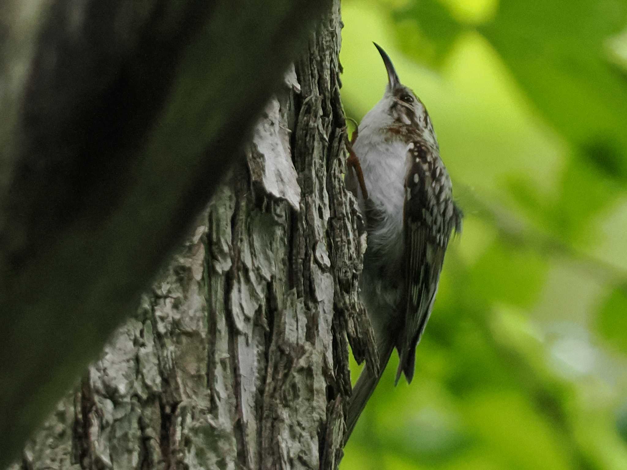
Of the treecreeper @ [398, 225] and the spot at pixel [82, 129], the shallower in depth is the spot at pixel [82, 129].
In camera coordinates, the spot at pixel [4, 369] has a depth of 155 millimetres.
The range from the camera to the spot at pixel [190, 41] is 151 millimetres.
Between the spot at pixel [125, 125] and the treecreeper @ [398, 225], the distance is 200 millimetres.
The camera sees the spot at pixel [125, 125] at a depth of 152 millimetres.
